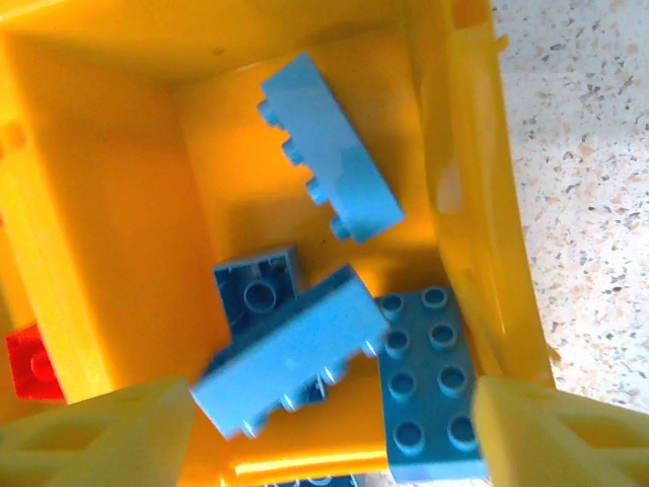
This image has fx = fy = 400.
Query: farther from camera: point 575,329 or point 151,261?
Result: Point 575,329.
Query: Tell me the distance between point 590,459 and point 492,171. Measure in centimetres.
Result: 5.5 cm.
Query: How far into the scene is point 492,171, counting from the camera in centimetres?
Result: 8.5 cm.
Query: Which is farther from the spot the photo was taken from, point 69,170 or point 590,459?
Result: Point 69,170.
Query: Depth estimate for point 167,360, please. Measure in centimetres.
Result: 13.2 cm.
